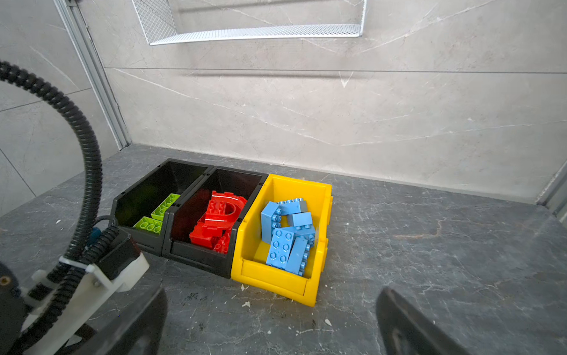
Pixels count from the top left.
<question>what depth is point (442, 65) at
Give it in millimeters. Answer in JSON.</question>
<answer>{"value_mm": 423}</answer>
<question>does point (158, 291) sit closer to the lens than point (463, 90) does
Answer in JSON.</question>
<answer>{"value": true}</answer>
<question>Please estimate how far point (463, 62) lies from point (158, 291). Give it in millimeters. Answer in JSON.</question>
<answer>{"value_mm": 559}</answer>
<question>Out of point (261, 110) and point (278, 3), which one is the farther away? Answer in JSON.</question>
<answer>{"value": "point (261, 110)"}</answer>
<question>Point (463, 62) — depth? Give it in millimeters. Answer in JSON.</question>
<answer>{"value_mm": 412}</answer>
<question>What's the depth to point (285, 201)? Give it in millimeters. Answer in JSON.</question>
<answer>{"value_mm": 410}</answer>
